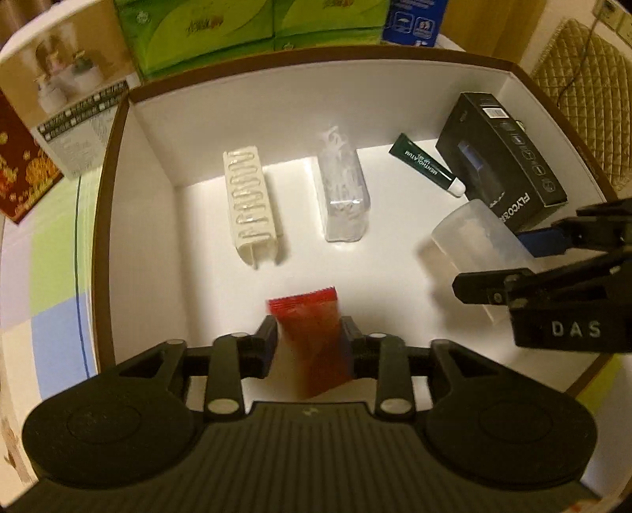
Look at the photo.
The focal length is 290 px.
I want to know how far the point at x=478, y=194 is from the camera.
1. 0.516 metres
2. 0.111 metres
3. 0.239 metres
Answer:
3. 0.239 metres
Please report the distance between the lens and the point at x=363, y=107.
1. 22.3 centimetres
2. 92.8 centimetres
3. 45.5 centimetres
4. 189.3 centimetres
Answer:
1. 22.3 centimetres
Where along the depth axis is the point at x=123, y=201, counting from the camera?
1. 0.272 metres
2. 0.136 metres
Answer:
2. 0.136 metres
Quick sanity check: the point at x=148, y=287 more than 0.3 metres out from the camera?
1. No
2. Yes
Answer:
1. No
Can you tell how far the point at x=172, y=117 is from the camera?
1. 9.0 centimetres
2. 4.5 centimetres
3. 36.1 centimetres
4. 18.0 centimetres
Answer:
4. 18.0 centimetres
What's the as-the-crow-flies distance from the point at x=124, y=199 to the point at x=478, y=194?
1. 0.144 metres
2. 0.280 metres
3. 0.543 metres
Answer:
2. 0.280 metres
